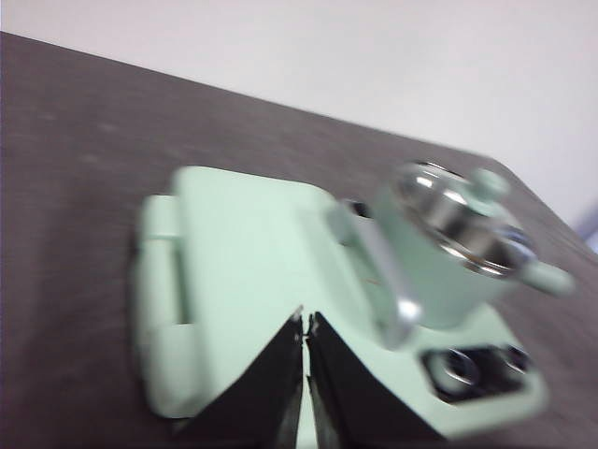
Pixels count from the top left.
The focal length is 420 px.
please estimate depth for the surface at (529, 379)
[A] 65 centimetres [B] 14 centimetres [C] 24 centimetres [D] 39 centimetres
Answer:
D
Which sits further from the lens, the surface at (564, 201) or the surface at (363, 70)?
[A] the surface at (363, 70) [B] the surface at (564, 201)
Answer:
B
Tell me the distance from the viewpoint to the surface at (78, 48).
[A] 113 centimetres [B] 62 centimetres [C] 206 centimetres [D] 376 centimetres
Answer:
B
